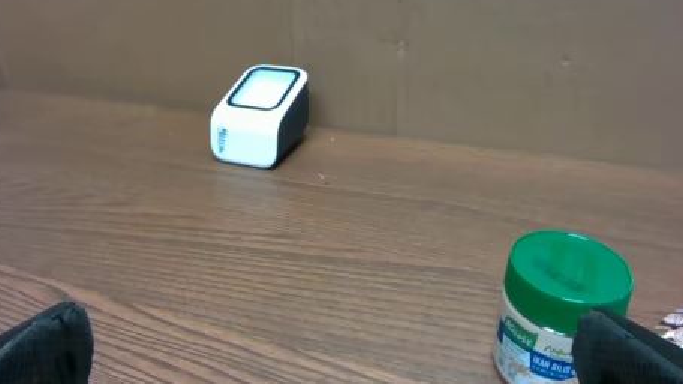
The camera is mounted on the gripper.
**For the jar to end up at the white barcode scanner, does it shift right or left?**
Left

**Would a 1.8 in gap between the fingers be too small for the white barcode scanner? True or false?**
True

**If the robot picked up the jar and carried it over to the white barcode scanner, would it move up or down in the image?**
Up

